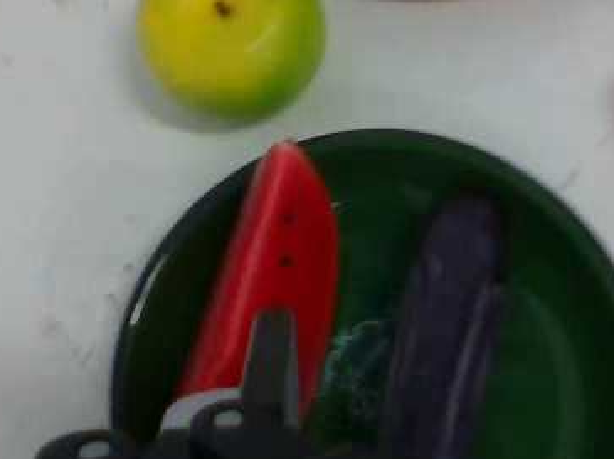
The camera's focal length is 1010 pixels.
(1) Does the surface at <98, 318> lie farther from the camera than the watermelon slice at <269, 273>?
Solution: Yes
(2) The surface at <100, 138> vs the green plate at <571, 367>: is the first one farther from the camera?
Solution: Yes
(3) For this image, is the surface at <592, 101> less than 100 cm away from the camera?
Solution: Yes
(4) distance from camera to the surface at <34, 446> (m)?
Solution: 0.459 m
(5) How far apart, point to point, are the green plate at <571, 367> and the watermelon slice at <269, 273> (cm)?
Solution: 13.6 cm
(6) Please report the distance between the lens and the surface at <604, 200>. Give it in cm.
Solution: 44.9 cm
